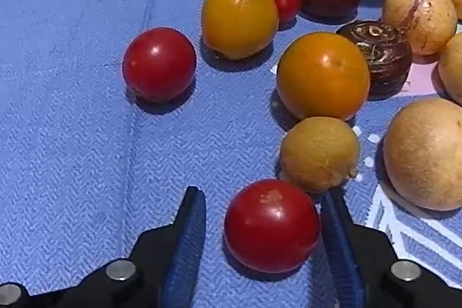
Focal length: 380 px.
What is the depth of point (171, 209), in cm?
13.4
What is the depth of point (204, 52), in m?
0.189
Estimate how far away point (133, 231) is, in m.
0.126
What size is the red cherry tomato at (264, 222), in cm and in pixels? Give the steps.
Physical span: about 2.9 cm
Edges: (231, 202), (311, 251)
Apparent span = sqrt((311 - 231)^2 + (251 - 202)^2) = 94 px
